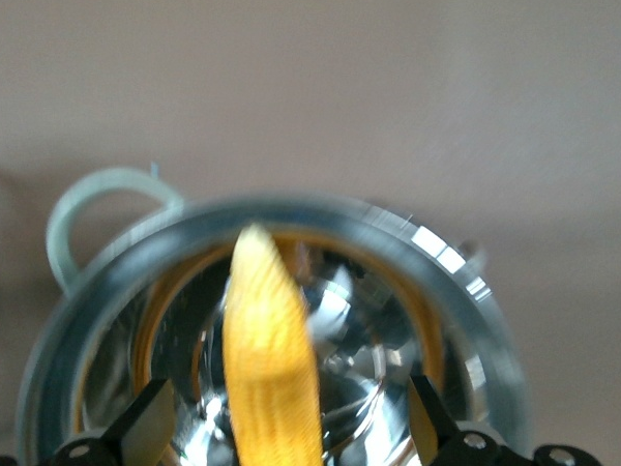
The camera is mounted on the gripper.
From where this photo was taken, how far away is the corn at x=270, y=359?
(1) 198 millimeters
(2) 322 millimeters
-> (1)
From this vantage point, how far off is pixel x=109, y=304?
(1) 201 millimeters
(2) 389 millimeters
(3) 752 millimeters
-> (1)
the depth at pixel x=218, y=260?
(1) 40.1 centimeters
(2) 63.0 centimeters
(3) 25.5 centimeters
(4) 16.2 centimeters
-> (3)
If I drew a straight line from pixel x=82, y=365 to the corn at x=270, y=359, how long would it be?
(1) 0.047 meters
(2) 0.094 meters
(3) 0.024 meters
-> (2)
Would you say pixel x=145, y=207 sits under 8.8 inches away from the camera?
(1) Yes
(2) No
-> (2)
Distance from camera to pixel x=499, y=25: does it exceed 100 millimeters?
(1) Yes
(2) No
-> (1)
